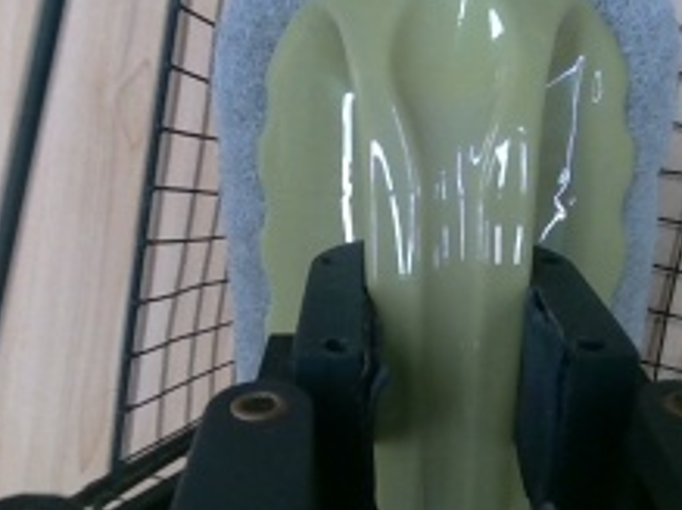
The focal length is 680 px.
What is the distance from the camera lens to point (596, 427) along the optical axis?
75mm

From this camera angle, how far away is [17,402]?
10.85 inches

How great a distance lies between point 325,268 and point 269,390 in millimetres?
24

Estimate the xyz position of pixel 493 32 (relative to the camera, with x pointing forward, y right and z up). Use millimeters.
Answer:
(84, 19, 28)

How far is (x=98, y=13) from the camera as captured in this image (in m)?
0.248

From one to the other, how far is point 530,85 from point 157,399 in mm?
200

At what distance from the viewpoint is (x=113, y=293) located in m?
0.254

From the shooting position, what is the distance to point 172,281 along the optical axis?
0.799ft

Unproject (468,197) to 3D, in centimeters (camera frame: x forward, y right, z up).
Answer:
(8.5, 1.6, 0.7)

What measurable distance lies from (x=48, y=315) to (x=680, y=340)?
8.82 inches

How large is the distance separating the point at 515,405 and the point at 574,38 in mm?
51

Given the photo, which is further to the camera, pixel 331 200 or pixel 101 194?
pixel 101 194

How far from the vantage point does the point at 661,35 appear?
0.097 meters

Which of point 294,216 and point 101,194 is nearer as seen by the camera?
point 294,216

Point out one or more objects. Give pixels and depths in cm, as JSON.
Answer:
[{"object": "scrubber", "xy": [456, 88], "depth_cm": 8.5}]

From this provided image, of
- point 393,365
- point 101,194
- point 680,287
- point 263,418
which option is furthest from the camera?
point 101,194

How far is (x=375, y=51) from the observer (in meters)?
0.085

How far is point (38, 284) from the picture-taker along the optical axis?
26.7 centimetres
